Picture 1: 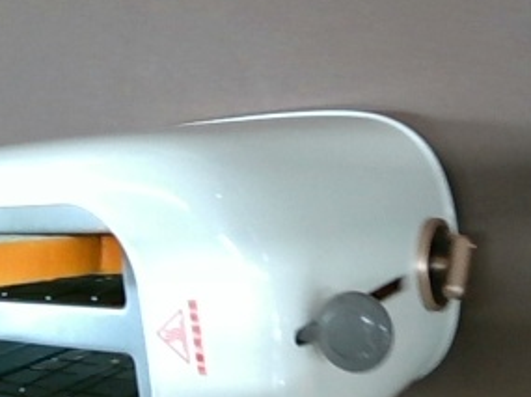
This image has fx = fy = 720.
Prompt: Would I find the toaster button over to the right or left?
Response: right

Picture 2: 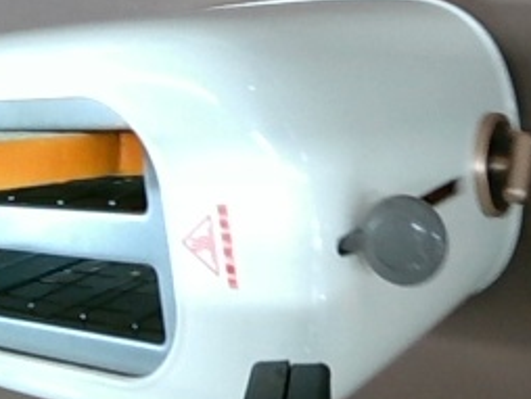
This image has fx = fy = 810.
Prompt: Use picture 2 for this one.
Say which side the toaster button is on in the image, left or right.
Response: right

